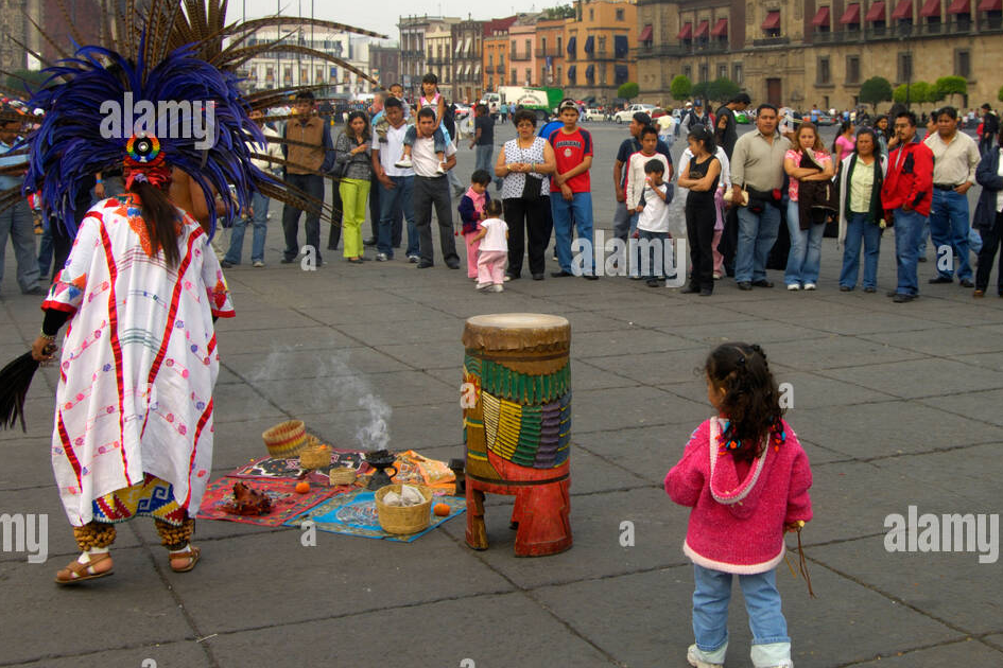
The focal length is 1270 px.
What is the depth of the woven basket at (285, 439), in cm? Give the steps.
Opposite edges: (262, 439), (308, 439)
True span: about 21.8 cm
Span in the image = 308 - 262 = 46 px
Distance = focal length * true span / span in the image = 1270 * 21.8 / 46 = 601.9 cm
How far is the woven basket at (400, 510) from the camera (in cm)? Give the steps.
Opposite edges: (374, 503), (432, 503)
True span: about 23.3 cm
Span in the image = 432 - 374 = 58 px
Distance = focal length * true span / span in the image = 1270 * 23.3 / 58 = 510.2 cm
